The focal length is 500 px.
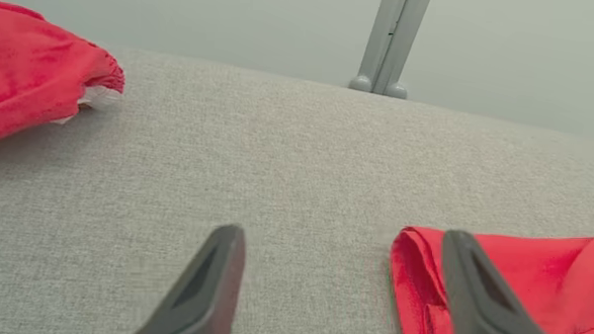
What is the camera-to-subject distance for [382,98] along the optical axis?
1.679 ft

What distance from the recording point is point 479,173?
0.40 meters

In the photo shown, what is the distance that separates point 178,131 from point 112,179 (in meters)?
0.07

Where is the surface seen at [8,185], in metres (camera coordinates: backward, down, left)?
(-0.269, 0.010, 0.153)

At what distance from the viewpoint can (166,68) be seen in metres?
0.44

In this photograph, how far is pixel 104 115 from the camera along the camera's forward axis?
0.34 m

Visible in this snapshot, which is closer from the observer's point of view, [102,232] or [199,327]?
[199,327]

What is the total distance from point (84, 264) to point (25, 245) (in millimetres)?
30

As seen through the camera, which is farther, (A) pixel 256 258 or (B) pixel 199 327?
(A) pixel 256 258

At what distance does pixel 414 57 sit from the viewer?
0.89m

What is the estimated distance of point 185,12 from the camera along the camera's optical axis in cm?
80.4

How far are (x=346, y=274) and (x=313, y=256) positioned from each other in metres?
0.02

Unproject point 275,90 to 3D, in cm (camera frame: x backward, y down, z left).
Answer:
(-45.1, -6.8, 1.8)

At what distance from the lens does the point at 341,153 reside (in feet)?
1.22

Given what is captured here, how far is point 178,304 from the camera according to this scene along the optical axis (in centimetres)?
8.2

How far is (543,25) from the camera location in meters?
0.86

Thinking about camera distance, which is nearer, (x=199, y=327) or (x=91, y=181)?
(x=199, y=327)

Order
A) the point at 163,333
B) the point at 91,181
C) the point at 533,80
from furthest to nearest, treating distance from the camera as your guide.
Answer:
the point at 533,80 > the point at 91,181 > the point at 163,333

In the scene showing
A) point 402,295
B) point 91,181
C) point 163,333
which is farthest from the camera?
point 91,181

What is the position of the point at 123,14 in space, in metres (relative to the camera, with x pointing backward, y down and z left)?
(-0.797, -0.233, 0.264)

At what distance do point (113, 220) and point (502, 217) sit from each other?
10.37 inches

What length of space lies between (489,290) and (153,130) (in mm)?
290

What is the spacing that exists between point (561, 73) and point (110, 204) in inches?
35.27
